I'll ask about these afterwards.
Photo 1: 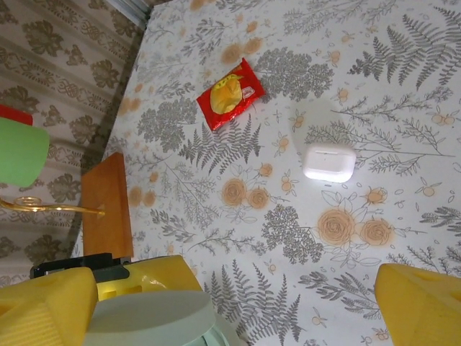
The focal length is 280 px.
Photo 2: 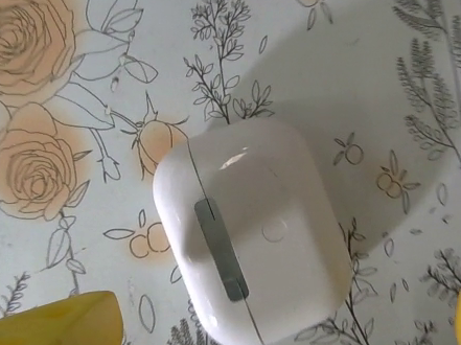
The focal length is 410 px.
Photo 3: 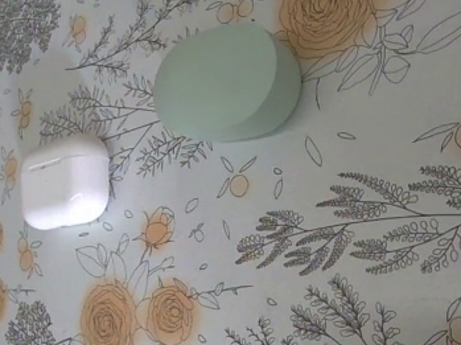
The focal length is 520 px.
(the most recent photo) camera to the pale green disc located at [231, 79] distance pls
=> It's 19 cm away.
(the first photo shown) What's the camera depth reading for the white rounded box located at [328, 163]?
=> It's roughly 32 cm from the lens.
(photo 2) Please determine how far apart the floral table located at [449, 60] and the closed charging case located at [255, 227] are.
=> The distance is about 8 cm.
